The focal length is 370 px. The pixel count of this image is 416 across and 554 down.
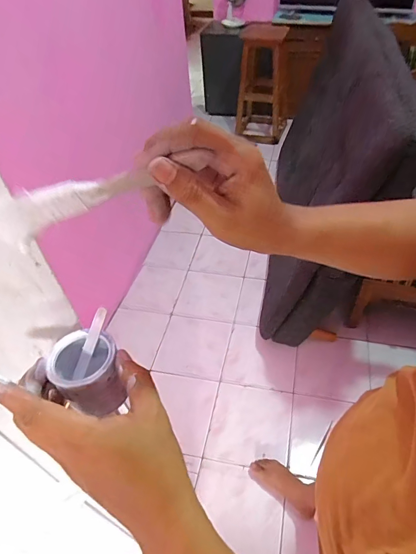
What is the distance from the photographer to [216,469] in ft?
4.44

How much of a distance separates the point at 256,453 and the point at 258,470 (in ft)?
0.31

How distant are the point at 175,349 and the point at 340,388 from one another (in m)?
0.81

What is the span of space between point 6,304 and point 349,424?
37.3 centimetres

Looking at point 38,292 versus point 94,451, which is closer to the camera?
point 94,451

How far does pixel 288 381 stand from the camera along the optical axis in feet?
4.96

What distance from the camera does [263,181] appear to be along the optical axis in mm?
277

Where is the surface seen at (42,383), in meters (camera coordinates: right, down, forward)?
(-0.132, 0.086, 0.308)

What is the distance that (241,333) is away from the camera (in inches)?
65.16

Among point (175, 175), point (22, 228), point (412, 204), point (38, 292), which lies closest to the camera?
point (175, 175)

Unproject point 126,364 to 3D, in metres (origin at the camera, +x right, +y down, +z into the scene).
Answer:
(-0.066, 0.073, 0.312)

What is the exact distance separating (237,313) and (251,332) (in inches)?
4.13

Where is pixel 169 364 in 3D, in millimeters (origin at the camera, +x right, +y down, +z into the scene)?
(-184, 427, 1818)

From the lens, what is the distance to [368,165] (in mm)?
1564

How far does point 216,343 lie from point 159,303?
36.7 centimetres

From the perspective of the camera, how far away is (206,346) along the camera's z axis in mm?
1709

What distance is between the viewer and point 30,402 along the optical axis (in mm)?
264

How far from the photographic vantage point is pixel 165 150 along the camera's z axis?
250 mm

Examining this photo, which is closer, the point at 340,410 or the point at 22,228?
the point at 22,228

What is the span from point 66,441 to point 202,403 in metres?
1.35

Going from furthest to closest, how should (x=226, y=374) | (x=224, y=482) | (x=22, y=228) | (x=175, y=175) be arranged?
1. (x=226, y=374)
2. (x=224, y=482)
3. (x=22, y=228)
4. (x=175, y=175)

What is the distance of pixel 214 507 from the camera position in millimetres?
1313

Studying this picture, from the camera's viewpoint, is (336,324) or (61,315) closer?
(61,315)
